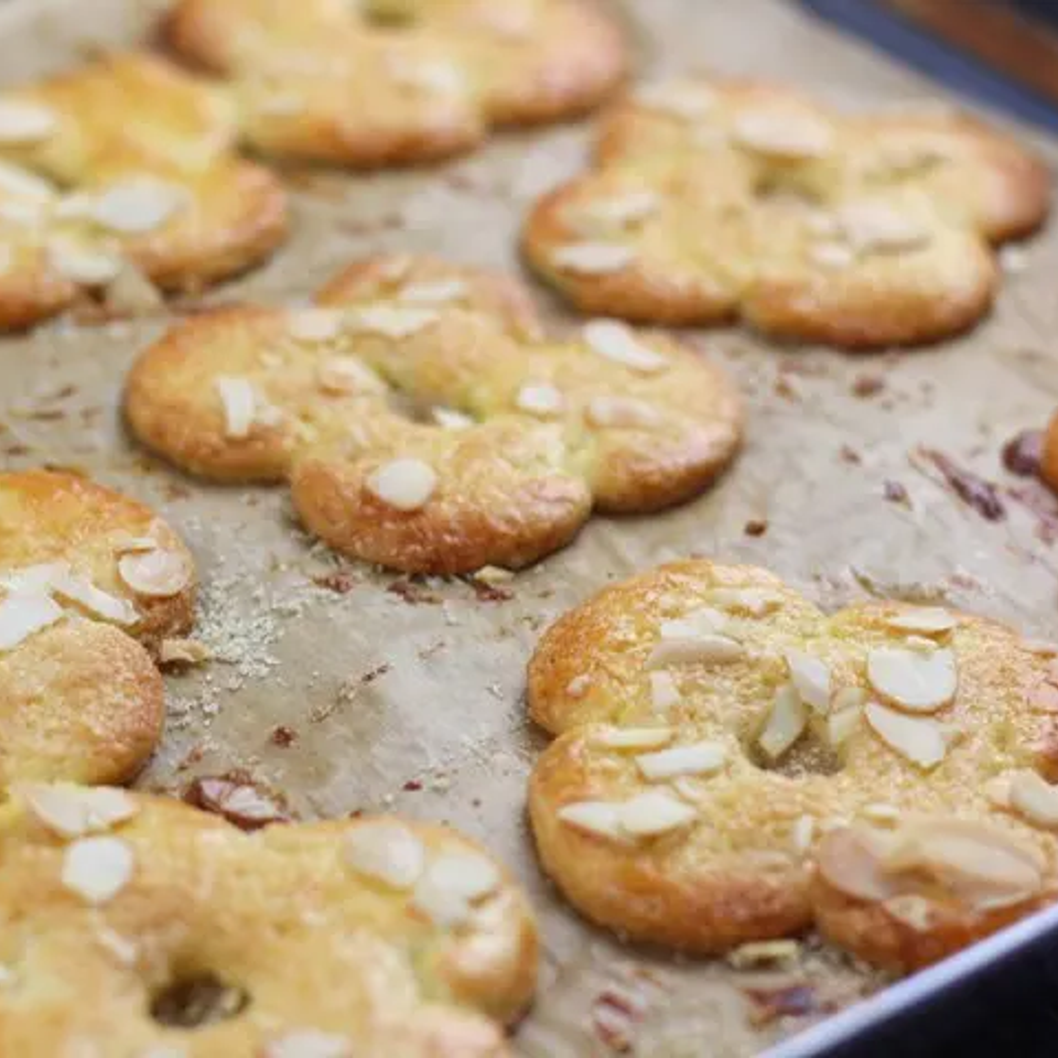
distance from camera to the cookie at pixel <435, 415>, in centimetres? ~40.3 centimetres
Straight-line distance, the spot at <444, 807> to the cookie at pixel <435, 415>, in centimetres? ~7.4 centimetres
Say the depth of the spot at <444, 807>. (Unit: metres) ~0.347 metres
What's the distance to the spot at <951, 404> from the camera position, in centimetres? ~41.4 centimetres
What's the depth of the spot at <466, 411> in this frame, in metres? ~0.405 metres
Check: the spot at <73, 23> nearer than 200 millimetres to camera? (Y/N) N
